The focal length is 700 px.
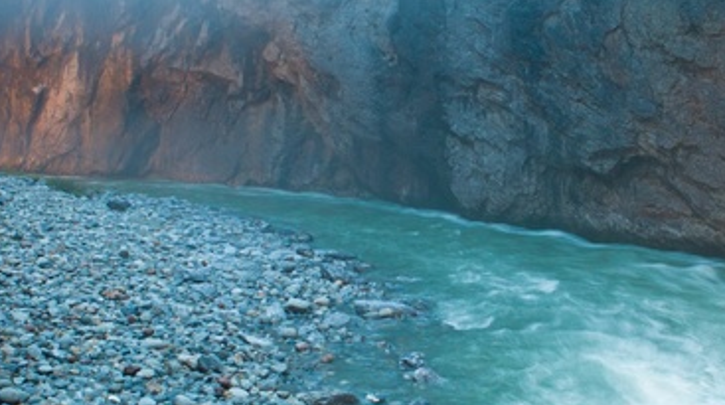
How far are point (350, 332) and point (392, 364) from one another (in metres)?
1.13

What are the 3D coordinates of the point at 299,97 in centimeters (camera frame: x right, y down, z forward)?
(-198, -337, 2279)

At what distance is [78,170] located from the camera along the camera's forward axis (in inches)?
1093

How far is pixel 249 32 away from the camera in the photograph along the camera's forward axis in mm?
23527

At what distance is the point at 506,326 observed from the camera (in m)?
10.0

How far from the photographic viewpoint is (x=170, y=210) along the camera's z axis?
1771 centimetres

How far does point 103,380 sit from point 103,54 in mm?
22824

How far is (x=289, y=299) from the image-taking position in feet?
34.7

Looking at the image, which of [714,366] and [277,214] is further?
[277,214]

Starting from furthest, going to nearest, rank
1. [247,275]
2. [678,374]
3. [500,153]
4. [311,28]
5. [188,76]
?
1. [188,76]
2. [311,28]
3. [500,153]
4. [247,275]
5. [678,374]

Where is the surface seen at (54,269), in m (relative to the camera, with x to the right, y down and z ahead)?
(-4.31, 0.94, 10.37)

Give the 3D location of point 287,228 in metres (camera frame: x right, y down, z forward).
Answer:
(-1.73, 0.60, 16.83)

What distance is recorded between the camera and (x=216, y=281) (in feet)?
36.1

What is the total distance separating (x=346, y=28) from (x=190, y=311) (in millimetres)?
12175

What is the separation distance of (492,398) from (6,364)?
16.0 feet

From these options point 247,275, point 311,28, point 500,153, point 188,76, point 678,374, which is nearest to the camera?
point 678,374

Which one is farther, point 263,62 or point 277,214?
point 263,62

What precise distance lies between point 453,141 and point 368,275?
6.57 meters

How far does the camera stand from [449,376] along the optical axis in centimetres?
825

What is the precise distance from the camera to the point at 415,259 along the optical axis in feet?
46.0

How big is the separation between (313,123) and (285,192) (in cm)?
256

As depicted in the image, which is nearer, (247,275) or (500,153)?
(247,275)

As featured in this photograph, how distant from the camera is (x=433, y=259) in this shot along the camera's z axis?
14028 mm
